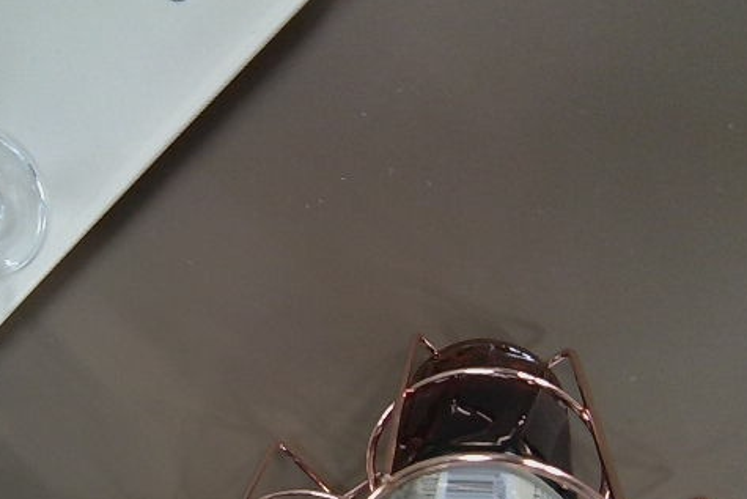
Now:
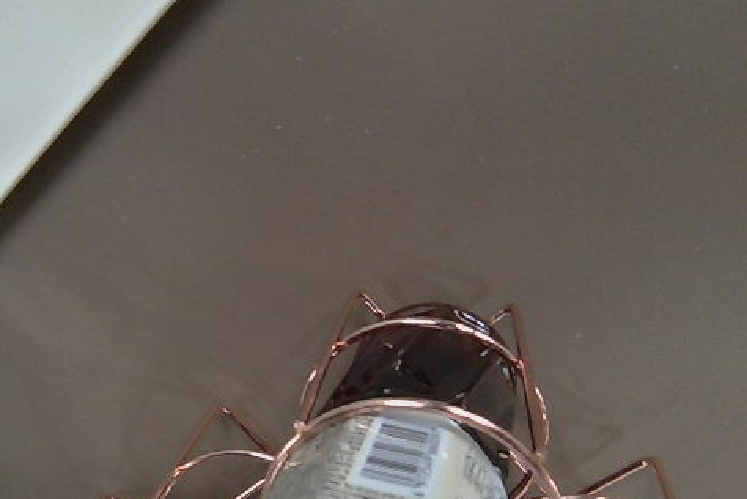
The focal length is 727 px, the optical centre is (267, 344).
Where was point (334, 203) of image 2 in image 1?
[395, 250]
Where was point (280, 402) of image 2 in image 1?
[335, 438]
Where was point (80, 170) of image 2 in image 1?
[149, 217]
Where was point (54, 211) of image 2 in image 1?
[121, 256]
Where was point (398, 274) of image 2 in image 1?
[456, 318]
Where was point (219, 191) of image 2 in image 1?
[283, 238]
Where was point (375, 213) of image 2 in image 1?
[435, 260]
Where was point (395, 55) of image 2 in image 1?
[458, 112]
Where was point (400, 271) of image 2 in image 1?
[458, 315]
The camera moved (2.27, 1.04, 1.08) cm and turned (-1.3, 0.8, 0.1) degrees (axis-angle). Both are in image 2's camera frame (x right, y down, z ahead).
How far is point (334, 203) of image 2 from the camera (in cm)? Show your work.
Match in image 1: (395, 250)
Lens distortion: small
With the camera's turn undone = (395, 250) rotated by (1.3, -0.8, -0.1) degrees = (385, 233)
Parallax in x = 385 - 334 = 51 px
Pixels from centre = 385 - 267 = 118 px
Depth = (focal length · move right - pixels from centre · move ahead) / parallax = (727 · 2.27 - 118 · 1.08) / 51 = (1650.29 - 127.44) / 51 = 1522.85 / 51 = 29.9 cm
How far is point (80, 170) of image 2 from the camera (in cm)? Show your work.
Match in image 1: (149, 217)
Lens distortion: small
With the camera's turn undone = (149, 217) rotated by (1.3, -0.8, -0.1) degrees = (138, 200)
Parallax in x = 138 - 80 = 58 px
Pixels from centre = 138 - 267 = -129 px
Depth = (focal length · move right - pixels from centre · move ahead) / parallax = (727 · 2.27 - (-129) · 1.08) / 58 = (1650.29 - (-139.32)) / 58 = 1789.61 / 58 = 30.9 cm
